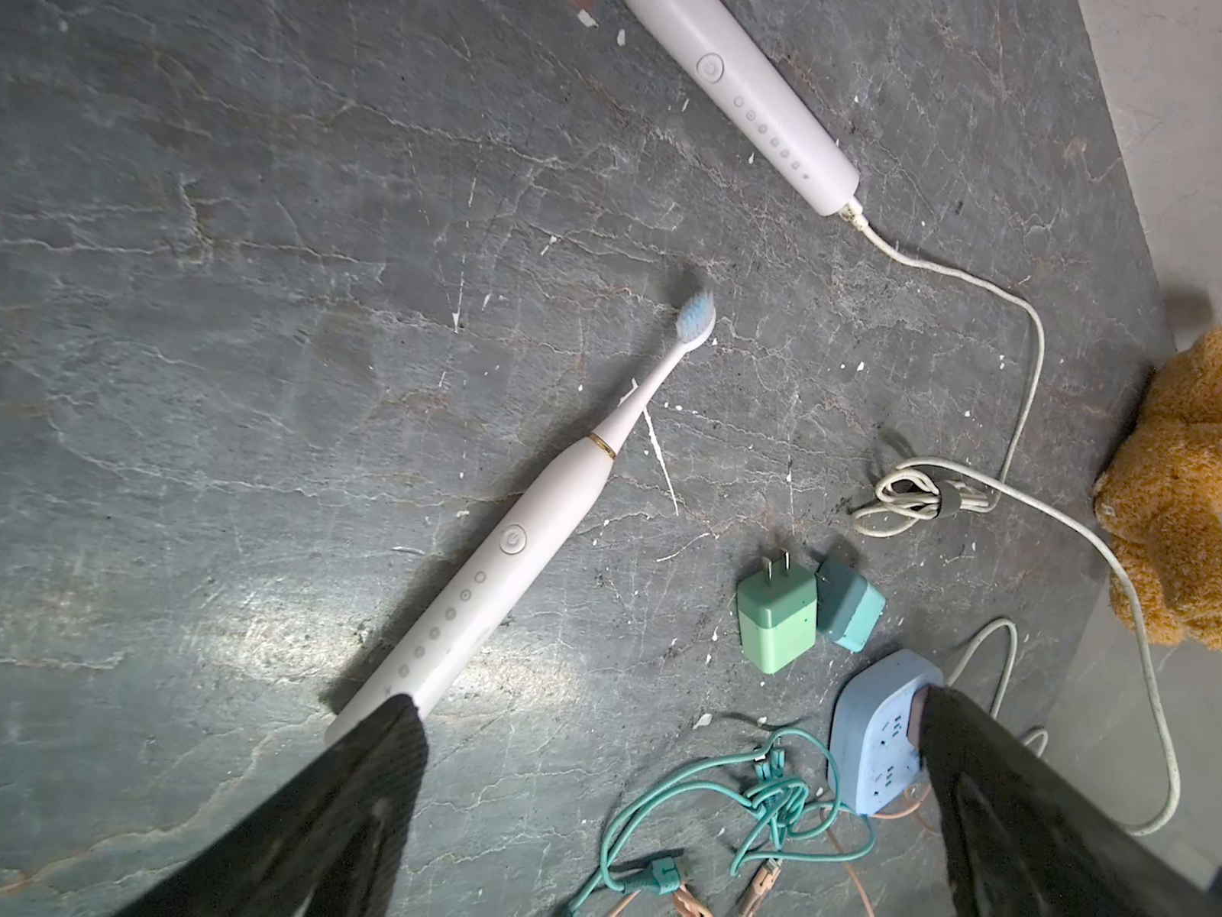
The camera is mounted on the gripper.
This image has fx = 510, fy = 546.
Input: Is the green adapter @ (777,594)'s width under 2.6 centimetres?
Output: No.
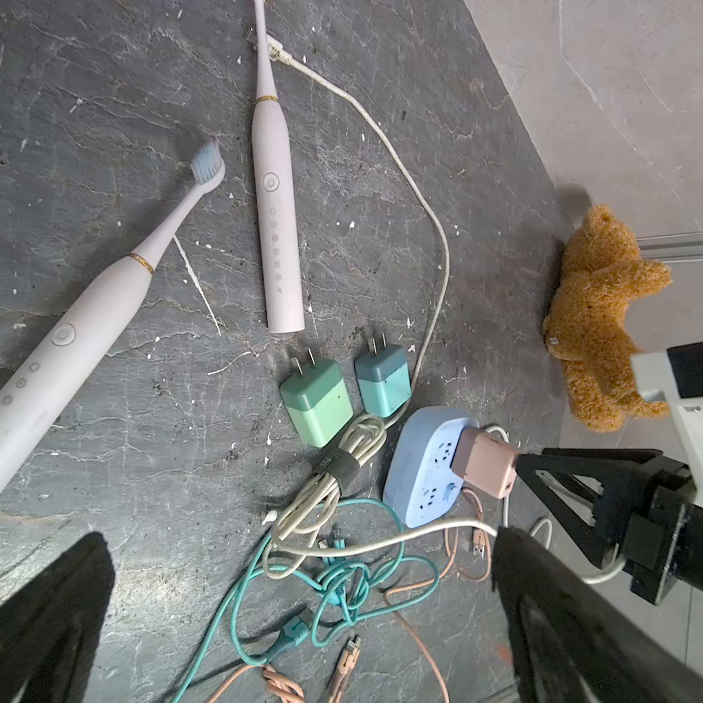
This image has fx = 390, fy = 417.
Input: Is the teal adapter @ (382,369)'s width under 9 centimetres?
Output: Yes.
